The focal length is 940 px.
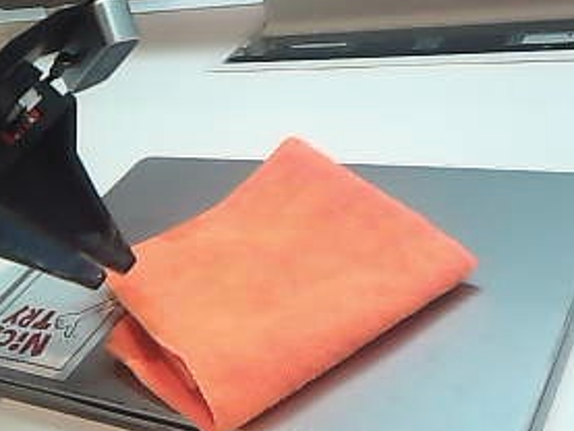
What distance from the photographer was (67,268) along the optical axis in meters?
0.469

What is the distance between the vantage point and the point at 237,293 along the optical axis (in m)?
0.499

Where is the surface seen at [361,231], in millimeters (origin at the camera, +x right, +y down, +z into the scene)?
(39, 8, 508)

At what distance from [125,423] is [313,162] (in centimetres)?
18.7

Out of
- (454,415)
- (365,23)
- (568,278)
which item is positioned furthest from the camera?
(365,23)

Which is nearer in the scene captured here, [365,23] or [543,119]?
[543,119]

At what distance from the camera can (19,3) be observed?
1118 mm

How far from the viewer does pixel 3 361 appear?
513 mm

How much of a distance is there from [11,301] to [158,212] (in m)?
0.113

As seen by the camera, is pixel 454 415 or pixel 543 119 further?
pixel 543 119

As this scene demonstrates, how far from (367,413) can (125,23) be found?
8.45 inches

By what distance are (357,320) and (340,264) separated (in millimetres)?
52

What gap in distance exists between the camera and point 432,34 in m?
0.816

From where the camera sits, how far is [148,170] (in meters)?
0.667

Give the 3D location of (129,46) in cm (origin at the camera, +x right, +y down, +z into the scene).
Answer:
(-7.8, -8.5, 46.3)

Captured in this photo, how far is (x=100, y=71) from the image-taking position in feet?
1.559

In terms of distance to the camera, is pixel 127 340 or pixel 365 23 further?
pixel 365 23

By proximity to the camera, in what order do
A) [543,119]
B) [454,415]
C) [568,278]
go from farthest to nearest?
1. [543,119]
2. [568,278]
3. [454,415]

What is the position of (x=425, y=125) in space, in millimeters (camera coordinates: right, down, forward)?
(96, -63, 676)

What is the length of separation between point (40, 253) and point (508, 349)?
0.738 feet

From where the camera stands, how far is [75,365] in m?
0.496

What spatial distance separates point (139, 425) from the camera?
466 millimetres

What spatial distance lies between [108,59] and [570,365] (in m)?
0.262
